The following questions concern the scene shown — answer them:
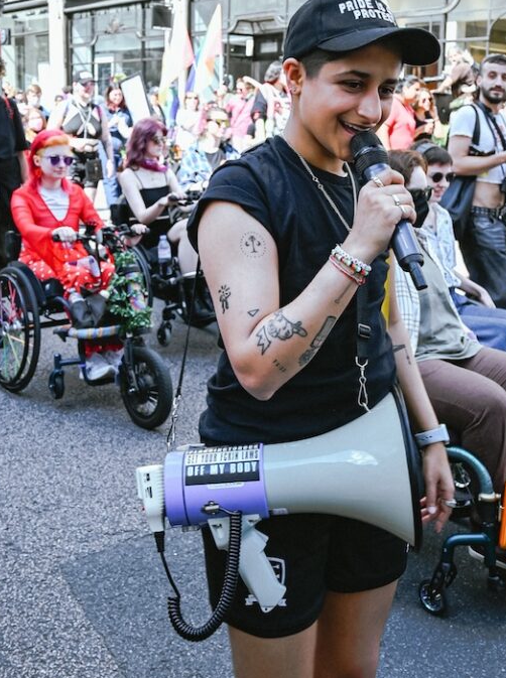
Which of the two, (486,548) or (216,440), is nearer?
(216,440)

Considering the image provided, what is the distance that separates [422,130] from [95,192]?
6.83 metres

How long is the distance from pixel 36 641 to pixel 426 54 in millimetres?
2254

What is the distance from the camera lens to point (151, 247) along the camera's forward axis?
718 cm

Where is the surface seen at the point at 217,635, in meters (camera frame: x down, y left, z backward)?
(0.99, 0.12, -3.01)

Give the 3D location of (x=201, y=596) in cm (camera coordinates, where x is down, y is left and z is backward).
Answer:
(94, 19, -329)

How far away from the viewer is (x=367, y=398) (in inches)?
70.1

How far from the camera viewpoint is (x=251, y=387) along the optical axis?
1624 mm

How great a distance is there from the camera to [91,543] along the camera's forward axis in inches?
144

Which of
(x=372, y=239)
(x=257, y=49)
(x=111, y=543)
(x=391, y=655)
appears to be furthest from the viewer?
(x=257, y=49)

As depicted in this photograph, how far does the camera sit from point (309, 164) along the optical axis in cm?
176

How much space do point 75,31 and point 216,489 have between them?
29.9 m

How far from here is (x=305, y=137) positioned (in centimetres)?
175

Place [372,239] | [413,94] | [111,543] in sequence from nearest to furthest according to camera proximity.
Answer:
[372,239] → [111,543] → [413,94]

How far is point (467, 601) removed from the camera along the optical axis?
10.8 ft

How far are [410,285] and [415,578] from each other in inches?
44.9

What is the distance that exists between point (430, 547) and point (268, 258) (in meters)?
2.40

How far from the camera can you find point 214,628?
1685mm

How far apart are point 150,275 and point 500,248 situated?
2720 mm

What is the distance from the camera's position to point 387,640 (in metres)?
3.04

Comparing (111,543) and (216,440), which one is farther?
(111,543)

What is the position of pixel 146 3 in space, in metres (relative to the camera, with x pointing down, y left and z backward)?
(-9.70, 3.08, -25.18)

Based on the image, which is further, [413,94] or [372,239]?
[413,94]
